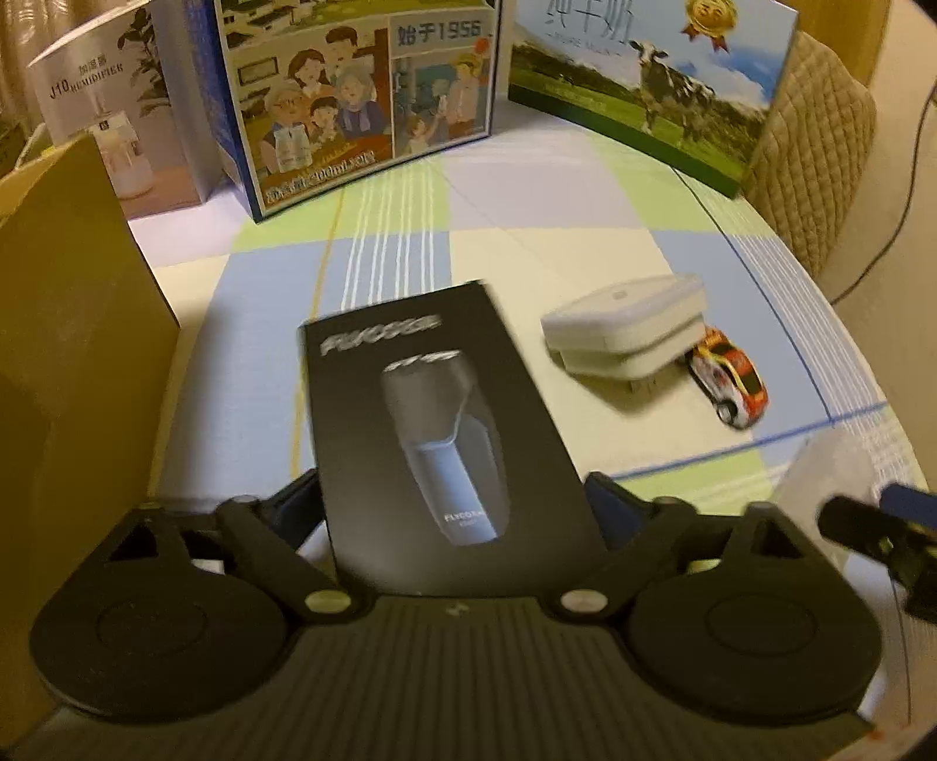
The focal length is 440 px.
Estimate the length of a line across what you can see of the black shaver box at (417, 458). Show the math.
Actual span ~ 7.4 cm
Edges: (321, 480), (554, 427)
Span in pixels = sqrt((554 - 321)**2 + (480 - 427)**2) = 239 px
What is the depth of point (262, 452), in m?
0.178
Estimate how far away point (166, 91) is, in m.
0.207
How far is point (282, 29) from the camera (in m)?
0.184
